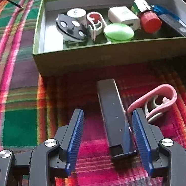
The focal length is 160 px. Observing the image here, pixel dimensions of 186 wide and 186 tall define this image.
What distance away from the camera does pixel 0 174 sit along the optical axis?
0.058 metres

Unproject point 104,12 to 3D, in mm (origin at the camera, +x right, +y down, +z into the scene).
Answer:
(17, -131, 229)

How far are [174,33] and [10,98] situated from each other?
220 mm

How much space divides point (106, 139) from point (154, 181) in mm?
57

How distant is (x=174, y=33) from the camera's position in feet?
0.591

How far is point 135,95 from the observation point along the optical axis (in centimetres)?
15.2

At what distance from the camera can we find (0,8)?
267 mm

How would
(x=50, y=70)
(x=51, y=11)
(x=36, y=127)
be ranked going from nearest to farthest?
(x=36, y=127), (x=50, y=70), (x=51, y=11)

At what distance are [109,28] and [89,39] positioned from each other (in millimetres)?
40

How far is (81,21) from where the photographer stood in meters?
0.199

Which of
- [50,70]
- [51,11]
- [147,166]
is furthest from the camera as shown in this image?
[51,11]

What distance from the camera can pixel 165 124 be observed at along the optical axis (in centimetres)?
13.4

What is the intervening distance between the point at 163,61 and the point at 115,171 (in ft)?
0.453

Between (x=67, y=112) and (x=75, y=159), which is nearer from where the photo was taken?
(x=75, y=159)

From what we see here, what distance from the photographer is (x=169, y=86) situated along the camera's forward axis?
0.135 meters

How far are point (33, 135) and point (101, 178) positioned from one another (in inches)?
2.71

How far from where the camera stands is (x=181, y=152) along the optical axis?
6.8cm

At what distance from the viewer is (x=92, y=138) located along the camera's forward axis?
0.131m

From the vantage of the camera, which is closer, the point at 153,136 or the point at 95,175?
the point at 153,136

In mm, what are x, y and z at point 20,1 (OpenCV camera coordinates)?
(-168, -196, 277)

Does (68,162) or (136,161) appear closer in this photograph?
(68,162)

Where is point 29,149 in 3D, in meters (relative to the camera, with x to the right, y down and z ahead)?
(-0.057, 0.051, 0.125)

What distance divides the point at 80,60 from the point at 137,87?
64 millimetres
